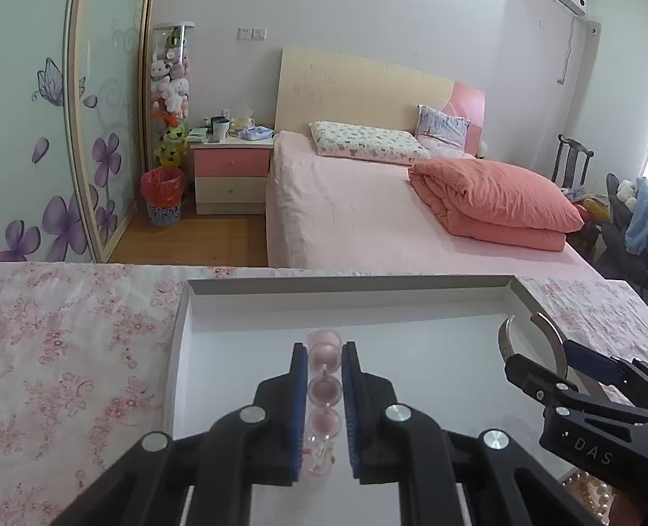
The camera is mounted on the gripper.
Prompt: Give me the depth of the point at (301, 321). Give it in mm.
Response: About 253 mm

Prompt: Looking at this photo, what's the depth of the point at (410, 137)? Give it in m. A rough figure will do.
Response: About 1.87 m

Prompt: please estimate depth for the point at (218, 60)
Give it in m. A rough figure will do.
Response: About 1.61 m

